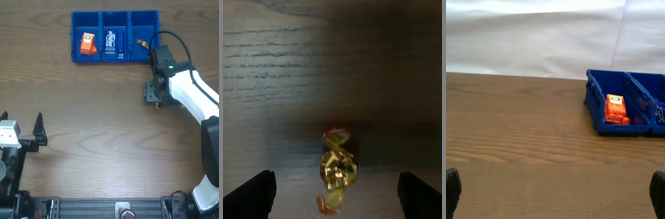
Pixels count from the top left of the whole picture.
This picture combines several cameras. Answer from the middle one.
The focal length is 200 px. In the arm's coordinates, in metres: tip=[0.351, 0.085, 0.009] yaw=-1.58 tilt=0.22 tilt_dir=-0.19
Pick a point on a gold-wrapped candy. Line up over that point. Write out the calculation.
Gold-wrapped candy: at (338, 165)
Spot straight below the gripper: (339, 162)
Error right in the picture ≈ 0.000 m
Error up in the picture ≈ -0.002 m
Picture right, in the arm's axes = (cos(yaw), sin(yaw)) = (cos(-1.58), sin(-1.58)) = (-0.009, -1.000)
Picture up, in the arm's axes = (-sin(yaw), cos(yaw)) = (1.000, -0.009)
Move = error right * picture right + error up * picture up = 0.000 * (-0.009, -1.000) + (-0.002) * (1.000, -0.009) = (-0.002, 0.000) m
New position = tip + move = (0.351, 0.085) + (-0.002, 0.000) = (0.349, 0.085) m
Distance to move = sqrt((-0.002)^2 + 0.000^2) = 0.002 m
Lined up before the move (within 0.02 m)? 0.002 < 0.02, so yes
